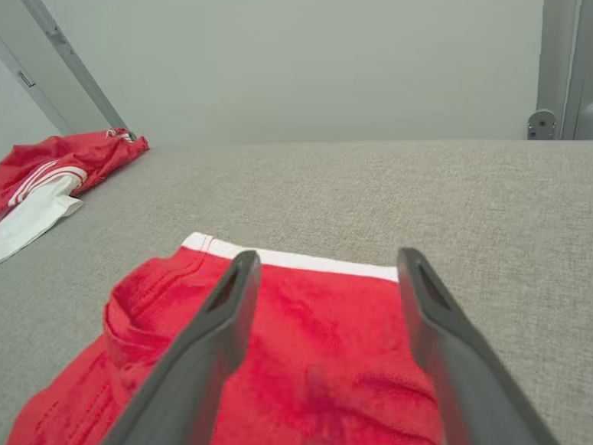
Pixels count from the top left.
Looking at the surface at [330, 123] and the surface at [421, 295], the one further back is the surface at [330, 123].
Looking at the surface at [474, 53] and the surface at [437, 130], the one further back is the surface at [437, 130].
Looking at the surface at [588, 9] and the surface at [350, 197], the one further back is the surface at [588, 9].
